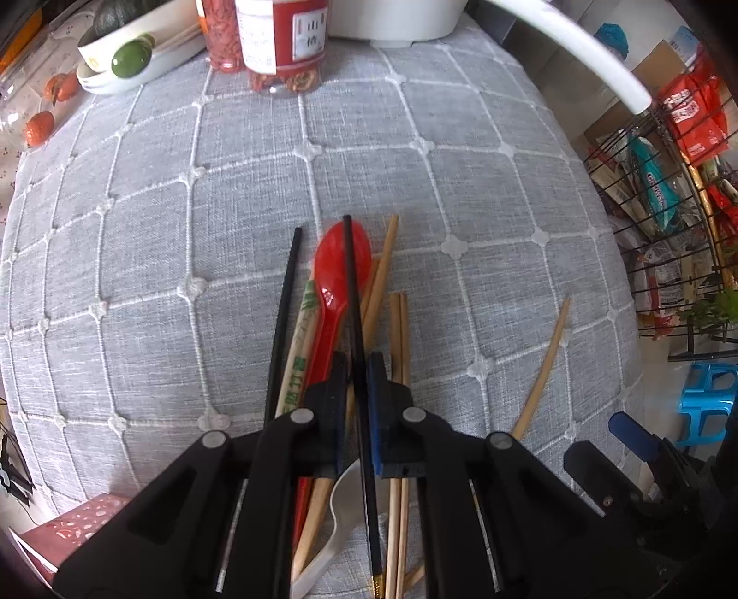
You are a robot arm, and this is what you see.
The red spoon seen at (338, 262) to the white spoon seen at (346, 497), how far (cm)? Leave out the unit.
11.8
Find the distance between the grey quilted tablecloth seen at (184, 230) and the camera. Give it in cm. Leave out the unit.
13.3
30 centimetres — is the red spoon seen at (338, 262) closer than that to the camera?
yep
